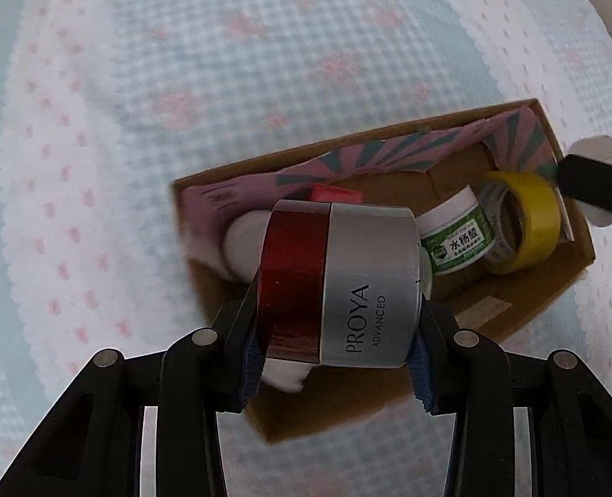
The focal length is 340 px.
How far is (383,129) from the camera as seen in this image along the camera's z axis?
213 mm

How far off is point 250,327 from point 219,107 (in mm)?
261

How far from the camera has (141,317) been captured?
0.274 m

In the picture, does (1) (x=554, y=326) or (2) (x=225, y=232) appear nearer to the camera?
(2) (x=225, y=232)

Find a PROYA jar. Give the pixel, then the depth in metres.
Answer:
[342, 287], 0.092 metres

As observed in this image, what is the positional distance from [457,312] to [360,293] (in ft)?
0.716

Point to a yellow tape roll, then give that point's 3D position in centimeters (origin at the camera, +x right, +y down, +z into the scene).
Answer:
[525,226], at (17.5, -1.2, 23.4)

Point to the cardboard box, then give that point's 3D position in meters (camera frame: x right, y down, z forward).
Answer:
[578,256], at (0.253, 0.020, 0.247)

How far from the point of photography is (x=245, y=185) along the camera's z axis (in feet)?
0.726

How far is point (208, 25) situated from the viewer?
0.972 feet

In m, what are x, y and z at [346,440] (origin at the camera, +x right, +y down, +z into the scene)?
(0.033, 0.184, 0.286)

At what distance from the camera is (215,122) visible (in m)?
0.293

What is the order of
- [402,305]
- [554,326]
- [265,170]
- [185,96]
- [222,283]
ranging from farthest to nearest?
[554,326], [185,96], [222,283], [265,170], [402,305]

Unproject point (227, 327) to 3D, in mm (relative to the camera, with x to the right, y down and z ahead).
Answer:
(-22, 22, 92)

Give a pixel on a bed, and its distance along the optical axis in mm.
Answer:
[171,43], 290 mm

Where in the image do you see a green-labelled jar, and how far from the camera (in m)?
[456,231], 0.253 m

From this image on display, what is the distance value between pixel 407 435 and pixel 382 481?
0.059 metres

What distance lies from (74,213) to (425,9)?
18.28 inches

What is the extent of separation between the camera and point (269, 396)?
22.2 cm

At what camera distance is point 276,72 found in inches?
11.97

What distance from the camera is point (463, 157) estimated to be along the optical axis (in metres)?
0.325

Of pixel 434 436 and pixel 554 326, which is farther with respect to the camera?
pixel 554 326
